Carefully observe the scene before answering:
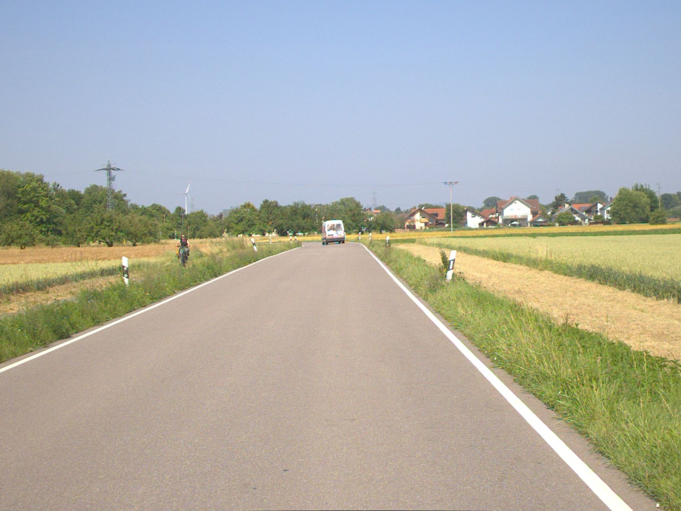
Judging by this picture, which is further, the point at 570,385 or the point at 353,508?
the point at 570,385

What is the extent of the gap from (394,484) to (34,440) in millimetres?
3481

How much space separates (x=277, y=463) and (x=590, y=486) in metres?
2.01

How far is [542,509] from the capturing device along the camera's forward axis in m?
8.05

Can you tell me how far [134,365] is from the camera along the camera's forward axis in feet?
55.8

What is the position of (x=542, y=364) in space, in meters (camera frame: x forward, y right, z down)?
(14.01, 1.94, 1.04)

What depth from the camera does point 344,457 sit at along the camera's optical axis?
971 centimetres

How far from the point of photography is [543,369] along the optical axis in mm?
13754

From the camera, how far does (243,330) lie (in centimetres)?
2190

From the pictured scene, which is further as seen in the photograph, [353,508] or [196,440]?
[196,440]

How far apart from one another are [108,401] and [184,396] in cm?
72

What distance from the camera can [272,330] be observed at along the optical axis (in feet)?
70.8

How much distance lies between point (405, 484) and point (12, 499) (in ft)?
7.59

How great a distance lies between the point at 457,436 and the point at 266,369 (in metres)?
5.18

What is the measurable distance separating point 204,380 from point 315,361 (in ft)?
7.03

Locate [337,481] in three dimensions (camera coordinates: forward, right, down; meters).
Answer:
(8.85, -0.02, 1.36)

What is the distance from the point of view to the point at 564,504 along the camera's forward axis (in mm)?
8146

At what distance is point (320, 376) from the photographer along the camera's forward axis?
15.0 metres

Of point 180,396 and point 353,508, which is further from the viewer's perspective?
point 180,396

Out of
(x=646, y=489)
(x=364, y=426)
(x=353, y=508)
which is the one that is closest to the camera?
(x=353, y=508)

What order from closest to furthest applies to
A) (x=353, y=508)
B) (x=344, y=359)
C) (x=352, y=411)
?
(x=353, y=508)
(x=352, y=411)
(x=344, y=359)

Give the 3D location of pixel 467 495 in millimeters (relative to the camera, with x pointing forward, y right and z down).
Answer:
(8400, 734, 1376)

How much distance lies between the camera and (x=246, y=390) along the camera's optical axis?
13.7 metres
